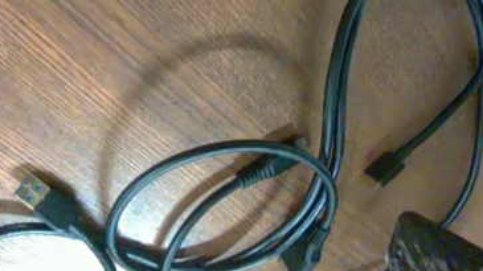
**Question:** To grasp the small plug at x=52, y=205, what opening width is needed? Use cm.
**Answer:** 1.5 cm

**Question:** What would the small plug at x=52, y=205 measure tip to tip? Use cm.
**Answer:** 3.2 cm

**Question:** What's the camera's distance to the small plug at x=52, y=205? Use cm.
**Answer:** 20.8 cm

